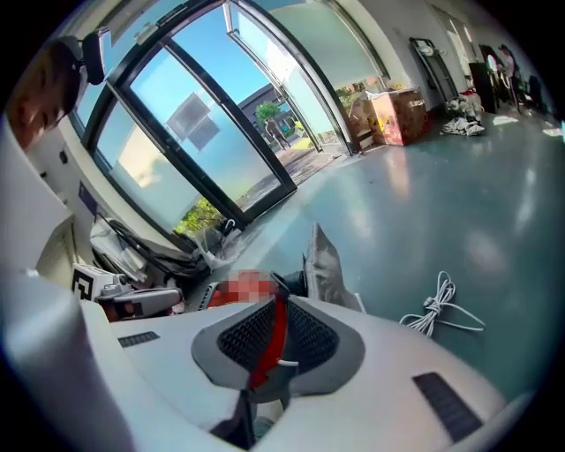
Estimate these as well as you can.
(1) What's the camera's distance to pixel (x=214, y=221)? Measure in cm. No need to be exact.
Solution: ~167 centimeters.
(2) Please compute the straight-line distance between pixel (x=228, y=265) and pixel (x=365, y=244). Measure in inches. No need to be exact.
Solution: ~46 inches.
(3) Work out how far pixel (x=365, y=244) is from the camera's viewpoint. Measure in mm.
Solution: ~581 millimeters.
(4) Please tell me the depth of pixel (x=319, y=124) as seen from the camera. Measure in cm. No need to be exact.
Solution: ~135 centimeters.
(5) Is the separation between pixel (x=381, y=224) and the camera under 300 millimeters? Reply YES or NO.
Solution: NO.
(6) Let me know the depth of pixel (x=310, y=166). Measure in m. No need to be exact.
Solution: ~1.82 meters.
